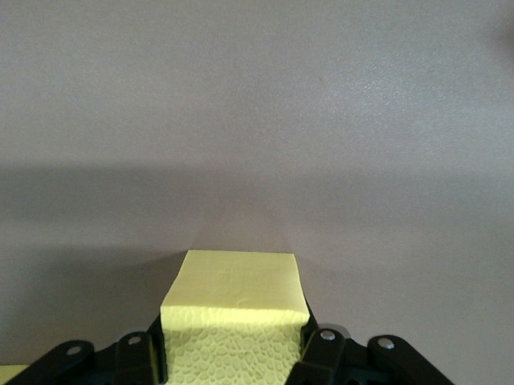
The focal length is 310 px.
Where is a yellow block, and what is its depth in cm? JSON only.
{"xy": [234, 312], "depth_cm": 12.1}
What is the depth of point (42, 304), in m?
0.180
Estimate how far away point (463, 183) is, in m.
0.178
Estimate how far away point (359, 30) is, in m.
0.162
